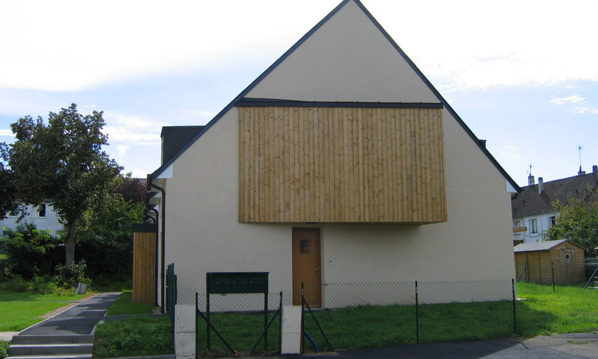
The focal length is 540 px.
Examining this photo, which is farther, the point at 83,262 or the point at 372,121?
the point at 83,262

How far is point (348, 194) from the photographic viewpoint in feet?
51.6

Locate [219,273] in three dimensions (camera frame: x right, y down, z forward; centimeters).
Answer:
(-156, 186, 1062)

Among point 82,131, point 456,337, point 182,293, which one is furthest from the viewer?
point 82,131

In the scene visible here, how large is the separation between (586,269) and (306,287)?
67.7 feet

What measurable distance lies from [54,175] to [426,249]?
17745 mm

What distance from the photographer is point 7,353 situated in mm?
10781

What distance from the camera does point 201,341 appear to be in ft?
36.5

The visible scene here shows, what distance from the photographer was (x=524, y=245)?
3300 cm

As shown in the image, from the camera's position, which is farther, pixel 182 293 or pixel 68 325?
pixel 182 293

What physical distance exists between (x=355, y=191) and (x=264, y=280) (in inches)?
226

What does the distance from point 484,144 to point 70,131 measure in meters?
19.1

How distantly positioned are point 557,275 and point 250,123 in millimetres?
21407

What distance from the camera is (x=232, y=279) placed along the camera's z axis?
10703 millimetres

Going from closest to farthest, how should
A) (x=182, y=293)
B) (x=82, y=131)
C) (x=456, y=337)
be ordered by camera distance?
(x=456, y=337) < (x=182, y=293) < (x=82, y=131)

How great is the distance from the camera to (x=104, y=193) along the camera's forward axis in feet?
89.6

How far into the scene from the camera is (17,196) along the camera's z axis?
26438 millimetres

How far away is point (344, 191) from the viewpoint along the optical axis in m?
15.7

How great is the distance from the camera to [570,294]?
19.7 metres

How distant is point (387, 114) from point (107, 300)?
491 inches

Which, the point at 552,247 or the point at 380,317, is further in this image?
the point at 552,247

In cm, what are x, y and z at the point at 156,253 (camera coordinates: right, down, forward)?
(-487, 252, 1839)

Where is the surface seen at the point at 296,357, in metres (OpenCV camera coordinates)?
(-0.04, 3.40, 10.32)
